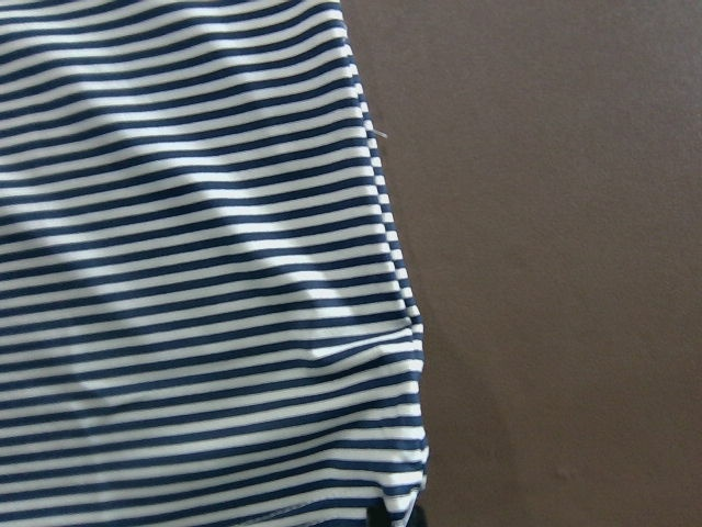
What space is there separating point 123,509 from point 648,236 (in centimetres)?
19.0

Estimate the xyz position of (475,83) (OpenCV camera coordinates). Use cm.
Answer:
(4.1, -5.9, 16.9)

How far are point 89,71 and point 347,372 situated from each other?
136 millimetres

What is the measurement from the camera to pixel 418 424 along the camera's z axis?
155 millimetres

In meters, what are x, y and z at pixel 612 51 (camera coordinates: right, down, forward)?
(0.086, -0.069, 0.167)

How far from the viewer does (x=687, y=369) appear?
162 millimetres

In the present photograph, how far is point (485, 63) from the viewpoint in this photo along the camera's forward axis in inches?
6.66

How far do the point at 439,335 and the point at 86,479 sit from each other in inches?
4.88

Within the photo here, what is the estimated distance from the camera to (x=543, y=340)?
16.5 cm

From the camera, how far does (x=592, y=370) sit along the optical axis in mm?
163

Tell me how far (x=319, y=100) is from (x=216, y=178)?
4.4 cm

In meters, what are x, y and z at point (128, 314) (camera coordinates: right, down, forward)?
(-0.075, 0.018, 0.169)

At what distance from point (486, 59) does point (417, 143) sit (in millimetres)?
36

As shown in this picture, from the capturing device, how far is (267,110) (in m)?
0.173

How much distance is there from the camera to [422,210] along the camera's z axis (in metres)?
0.169

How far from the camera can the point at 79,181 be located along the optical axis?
175 mm

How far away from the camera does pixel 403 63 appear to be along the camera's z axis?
171 mm

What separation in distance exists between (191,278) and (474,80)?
11.5 centimetres
